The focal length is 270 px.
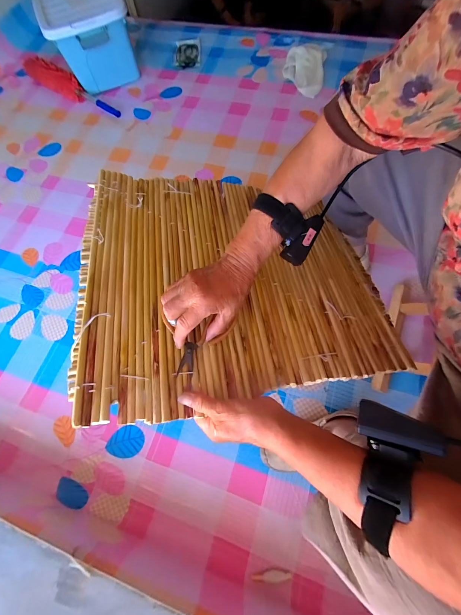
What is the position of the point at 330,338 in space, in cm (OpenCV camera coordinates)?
(15.0, 4.4, 41.6)

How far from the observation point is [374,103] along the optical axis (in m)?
0.236

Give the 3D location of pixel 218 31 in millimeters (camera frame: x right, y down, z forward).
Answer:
(-50, -1090, 997)

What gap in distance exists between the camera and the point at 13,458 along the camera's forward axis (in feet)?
2.150

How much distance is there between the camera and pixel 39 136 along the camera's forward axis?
0.969m

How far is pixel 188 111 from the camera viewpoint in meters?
0.946

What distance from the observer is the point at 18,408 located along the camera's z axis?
0.687m

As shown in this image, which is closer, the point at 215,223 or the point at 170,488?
the point at 215,223

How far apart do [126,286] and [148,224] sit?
12.5cm

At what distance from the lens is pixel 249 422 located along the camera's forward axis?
0.294 m

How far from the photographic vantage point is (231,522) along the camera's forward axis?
607 millimetres

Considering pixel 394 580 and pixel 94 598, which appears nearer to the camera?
pixel 394 580

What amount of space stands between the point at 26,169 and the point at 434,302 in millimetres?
1220

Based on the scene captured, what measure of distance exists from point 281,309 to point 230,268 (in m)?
0.132

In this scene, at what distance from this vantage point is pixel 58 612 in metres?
0.445

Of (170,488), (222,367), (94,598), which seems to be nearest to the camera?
(222,367)

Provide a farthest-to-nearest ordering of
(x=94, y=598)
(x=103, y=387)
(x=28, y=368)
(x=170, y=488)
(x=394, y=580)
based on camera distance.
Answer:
(x=28, y=368) → (x=170, y=488) → (x=94, y=598) → (x=103, y=387) → (x=394, y=580)

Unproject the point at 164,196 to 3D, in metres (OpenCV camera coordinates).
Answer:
(-0.122, -0.210, 0.492)

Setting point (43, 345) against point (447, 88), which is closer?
point (447, 88)

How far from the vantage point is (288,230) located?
1.094ft

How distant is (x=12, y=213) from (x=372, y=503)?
1.143 meters

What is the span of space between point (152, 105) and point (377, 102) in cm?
103.7

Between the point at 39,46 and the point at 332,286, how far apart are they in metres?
1.515
